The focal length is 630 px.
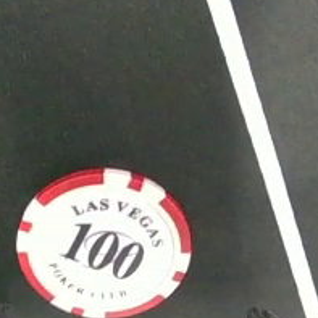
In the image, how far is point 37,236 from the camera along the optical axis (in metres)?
0.143

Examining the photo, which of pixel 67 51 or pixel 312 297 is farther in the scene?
pixel 312 297

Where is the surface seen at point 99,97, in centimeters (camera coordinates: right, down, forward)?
(-1.2, -1.2, 13.1)

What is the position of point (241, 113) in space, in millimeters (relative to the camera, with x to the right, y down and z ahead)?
(17, -9, 134)

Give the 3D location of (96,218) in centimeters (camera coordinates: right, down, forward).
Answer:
(-1.4, 1.3, 14.1)

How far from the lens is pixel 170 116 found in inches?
5.27

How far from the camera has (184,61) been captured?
0.129 meters

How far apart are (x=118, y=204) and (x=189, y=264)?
0.024 m

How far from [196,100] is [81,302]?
57 millimetres

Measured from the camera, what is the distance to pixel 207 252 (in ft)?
0.489

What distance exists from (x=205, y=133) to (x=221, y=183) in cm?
1.3

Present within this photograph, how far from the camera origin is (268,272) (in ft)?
0.499

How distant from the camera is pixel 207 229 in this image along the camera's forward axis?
146 mm

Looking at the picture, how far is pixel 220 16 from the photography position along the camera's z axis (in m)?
0.125

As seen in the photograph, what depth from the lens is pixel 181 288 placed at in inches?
6.05

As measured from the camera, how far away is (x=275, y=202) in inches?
5.66

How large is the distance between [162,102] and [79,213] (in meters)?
0.031
